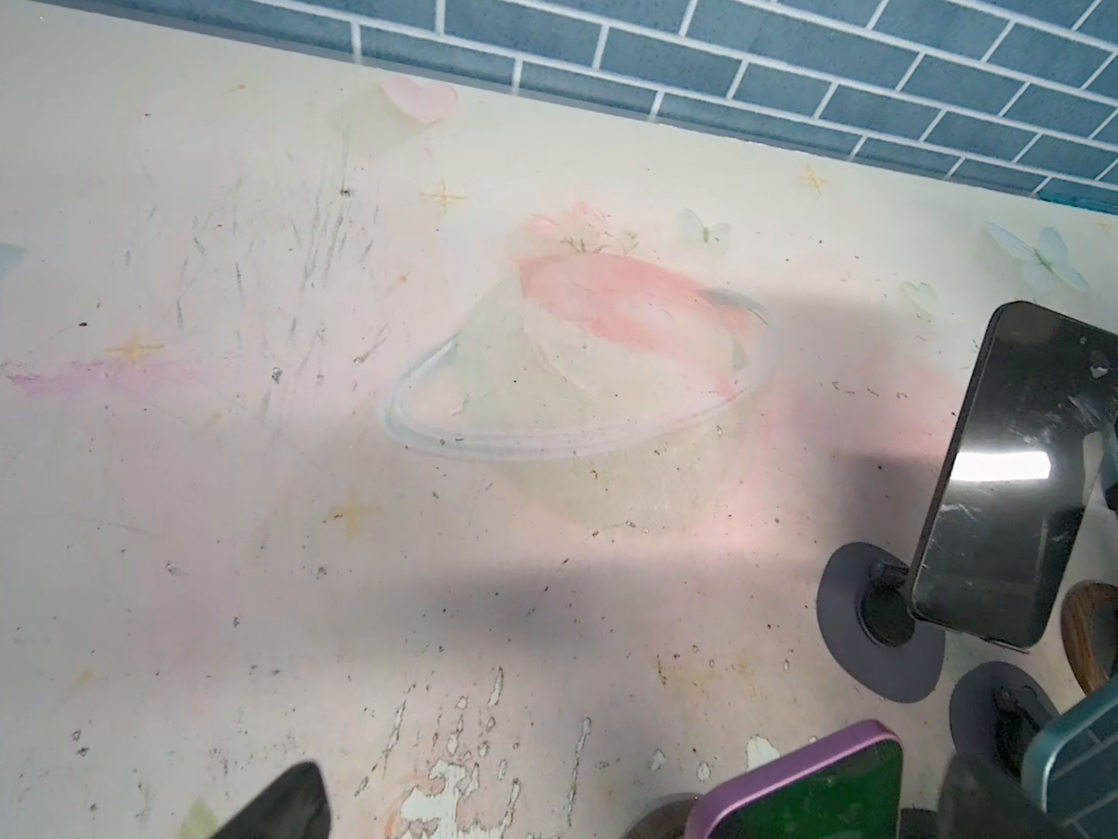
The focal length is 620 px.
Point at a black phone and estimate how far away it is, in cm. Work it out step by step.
Position in the image: (1055, 368)
Edges: (947, 451), (1086, 498)
Size in pixels = √((1086 − 947)² + (498 − 451)²) = 147 px
True size ≈ 7.1 cm
Depth = focal length × true size / size in pixels = 620 × 7.1 / 147 = 29.9 cm
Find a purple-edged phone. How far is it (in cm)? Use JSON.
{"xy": [791, 833], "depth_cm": 17.1}
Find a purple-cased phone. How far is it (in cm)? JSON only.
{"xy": [865, 734], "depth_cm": 17.9}
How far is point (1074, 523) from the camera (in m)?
0.296
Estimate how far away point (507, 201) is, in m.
0.439
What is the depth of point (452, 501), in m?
0.326
